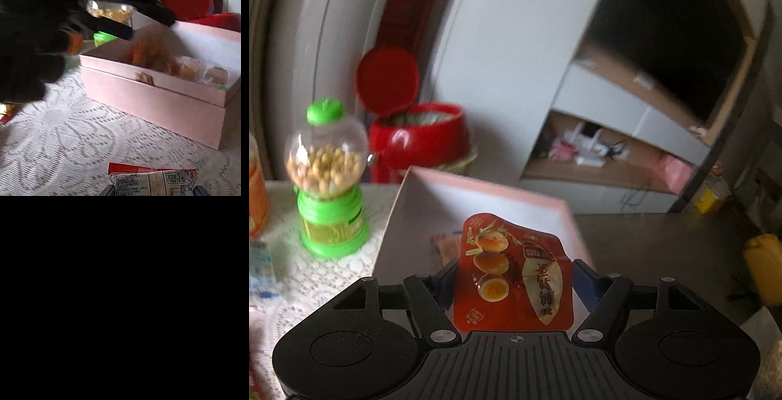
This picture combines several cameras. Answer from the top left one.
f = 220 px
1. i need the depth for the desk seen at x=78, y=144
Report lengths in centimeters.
Estimated at 24.1 cm.
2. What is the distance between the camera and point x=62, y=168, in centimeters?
Looks like 21.5 cm.
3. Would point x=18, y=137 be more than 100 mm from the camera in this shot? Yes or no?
Yes
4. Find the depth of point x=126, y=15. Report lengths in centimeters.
About 38.0 cm from the camera.
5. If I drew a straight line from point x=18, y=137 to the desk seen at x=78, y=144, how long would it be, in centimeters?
I'd say 9.4 cm.
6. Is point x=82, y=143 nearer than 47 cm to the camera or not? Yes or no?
Yes
